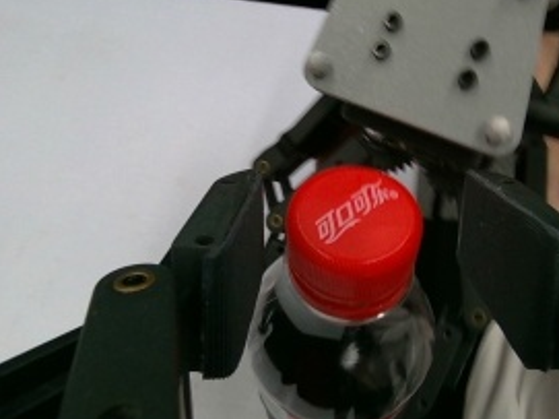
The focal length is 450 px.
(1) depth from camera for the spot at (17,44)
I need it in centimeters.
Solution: 44.9 centimeters
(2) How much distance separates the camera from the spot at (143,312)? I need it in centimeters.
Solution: 6.7 centimeters
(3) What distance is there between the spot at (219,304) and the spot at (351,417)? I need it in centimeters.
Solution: 5.9 centimeters
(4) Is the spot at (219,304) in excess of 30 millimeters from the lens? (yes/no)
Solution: yes
